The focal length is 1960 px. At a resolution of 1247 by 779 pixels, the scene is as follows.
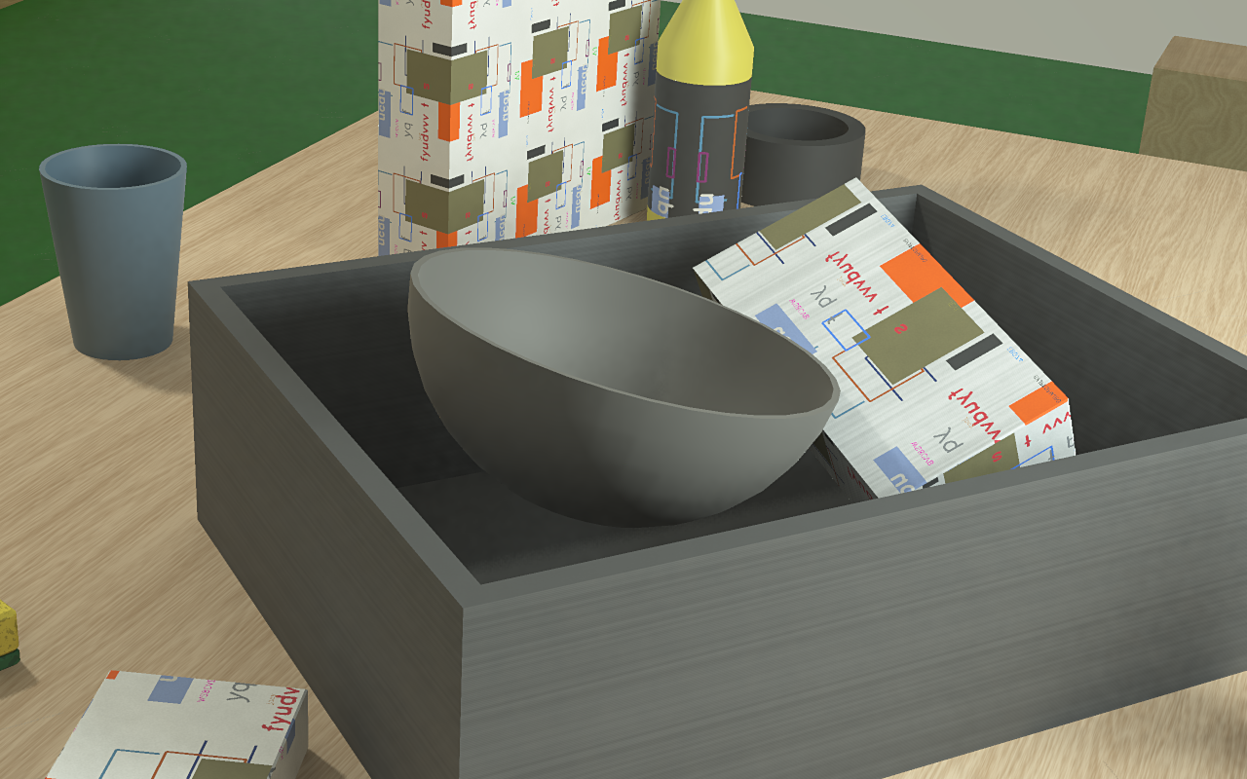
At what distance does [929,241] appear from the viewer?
1.03 meters

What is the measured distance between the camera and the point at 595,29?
1231mm

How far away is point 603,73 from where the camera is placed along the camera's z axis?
4.109 feet

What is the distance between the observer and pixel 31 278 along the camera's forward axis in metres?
3.49

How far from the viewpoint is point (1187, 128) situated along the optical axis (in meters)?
3.69

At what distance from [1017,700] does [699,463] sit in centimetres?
16.7

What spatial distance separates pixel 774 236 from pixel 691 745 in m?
0.29

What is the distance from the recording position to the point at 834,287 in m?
0.88

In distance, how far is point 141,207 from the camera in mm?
1031

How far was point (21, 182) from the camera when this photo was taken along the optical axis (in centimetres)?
394.8

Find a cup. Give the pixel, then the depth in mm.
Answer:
[117,244], 1036 mm

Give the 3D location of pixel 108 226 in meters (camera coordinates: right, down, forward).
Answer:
(-0.271, -0.086, 1.030)

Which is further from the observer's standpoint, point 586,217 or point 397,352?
point 586,217

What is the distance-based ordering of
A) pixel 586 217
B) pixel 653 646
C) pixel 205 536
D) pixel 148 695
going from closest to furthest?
pixel 653 646 → pixel 148 695 → pixel 205 536 → pixel 586 217

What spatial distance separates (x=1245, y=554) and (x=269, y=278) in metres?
0.44

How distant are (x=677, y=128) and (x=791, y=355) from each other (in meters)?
0.44

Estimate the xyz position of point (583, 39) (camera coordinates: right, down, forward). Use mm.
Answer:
(-25, -219, 1223)

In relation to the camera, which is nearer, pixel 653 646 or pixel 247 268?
pixel 653 646
